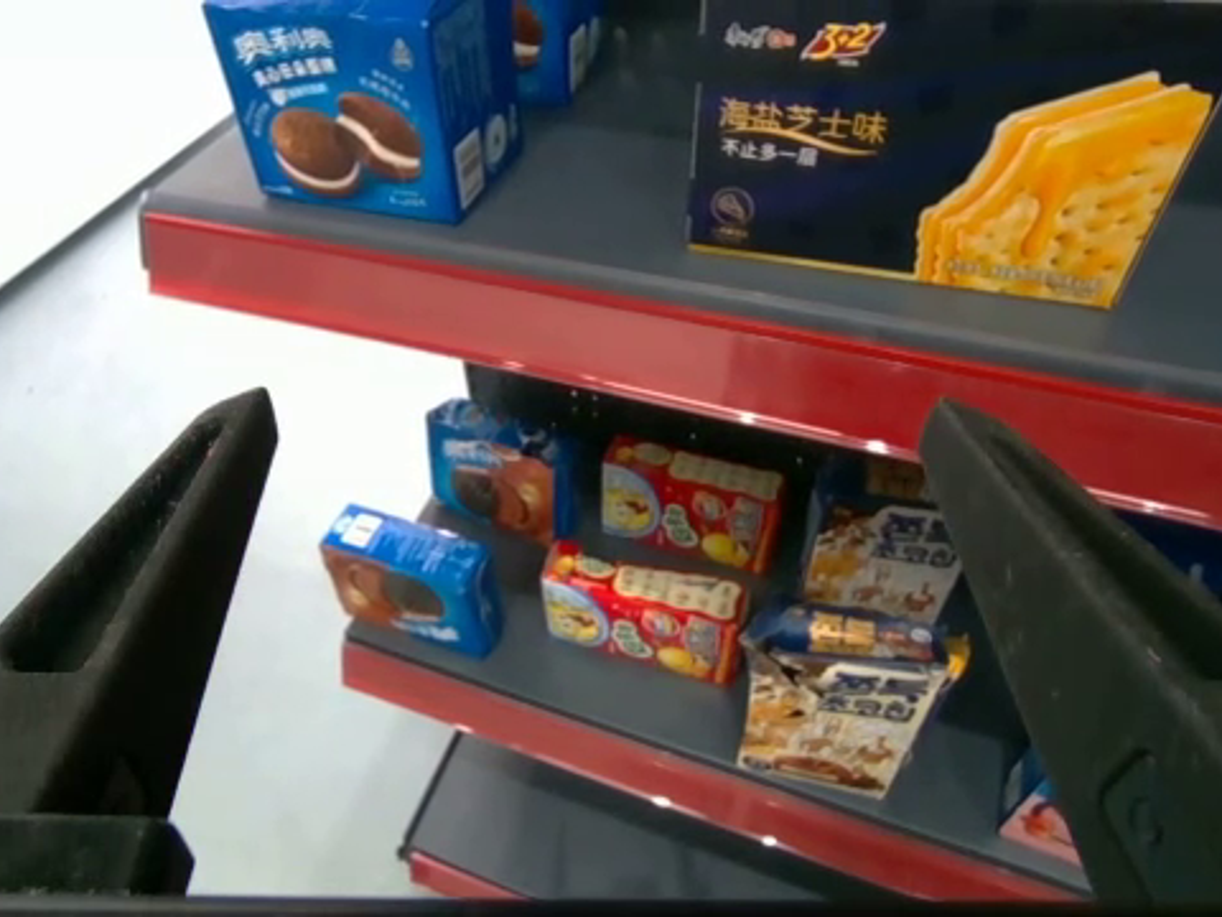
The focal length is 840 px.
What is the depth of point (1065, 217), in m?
0.283
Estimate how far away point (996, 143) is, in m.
0.275
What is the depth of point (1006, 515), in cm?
10.6
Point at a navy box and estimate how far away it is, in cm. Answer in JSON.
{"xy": [370, 80], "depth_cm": 33.0}
